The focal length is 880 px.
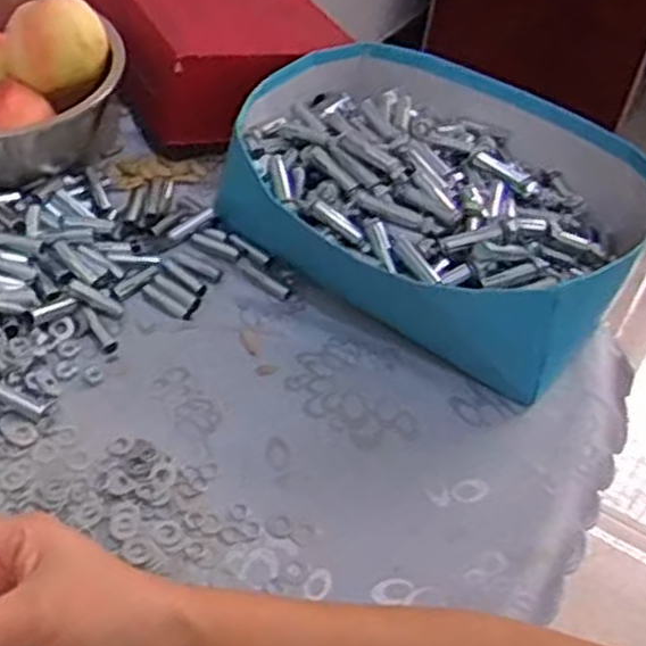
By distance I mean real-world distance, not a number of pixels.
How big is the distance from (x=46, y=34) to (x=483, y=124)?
1.178 feet

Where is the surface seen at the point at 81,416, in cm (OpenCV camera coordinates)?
(-15.1, 5.9, 54.3)

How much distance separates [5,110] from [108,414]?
10.06 inches

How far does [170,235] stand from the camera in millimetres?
661

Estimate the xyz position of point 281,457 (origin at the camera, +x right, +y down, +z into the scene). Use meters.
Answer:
(-0.026, 0.083, 0.542)

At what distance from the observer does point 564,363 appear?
0.61 metres

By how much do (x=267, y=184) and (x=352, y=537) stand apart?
242mm

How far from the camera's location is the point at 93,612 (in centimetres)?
36.3

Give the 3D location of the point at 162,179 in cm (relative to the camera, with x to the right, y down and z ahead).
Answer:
(-13.2, -11.8, 71.2)

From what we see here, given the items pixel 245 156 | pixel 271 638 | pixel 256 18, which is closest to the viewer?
pixel 271 638

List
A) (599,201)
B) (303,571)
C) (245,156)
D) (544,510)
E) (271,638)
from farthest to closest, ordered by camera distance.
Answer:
(599,201) > (245,156) > (544,510) > (303,571) > (271,638)

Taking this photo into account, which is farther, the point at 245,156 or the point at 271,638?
the point at 245,156

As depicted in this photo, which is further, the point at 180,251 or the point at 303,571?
the point at 180,251

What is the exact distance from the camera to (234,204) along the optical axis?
0.66m

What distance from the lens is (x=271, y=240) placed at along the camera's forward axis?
2.115 ft

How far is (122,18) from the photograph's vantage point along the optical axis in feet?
2.42

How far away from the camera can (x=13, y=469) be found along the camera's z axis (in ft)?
1.67

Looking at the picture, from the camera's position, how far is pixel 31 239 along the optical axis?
595 mm

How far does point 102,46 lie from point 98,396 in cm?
29.5

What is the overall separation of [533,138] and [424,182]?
15.6cm

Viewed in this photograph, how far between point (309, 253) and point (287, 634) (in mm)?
278

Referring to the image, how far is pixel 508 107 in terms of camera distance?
0.73 metres

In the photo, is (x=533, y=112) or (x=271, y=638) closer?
(x=271, y=638)
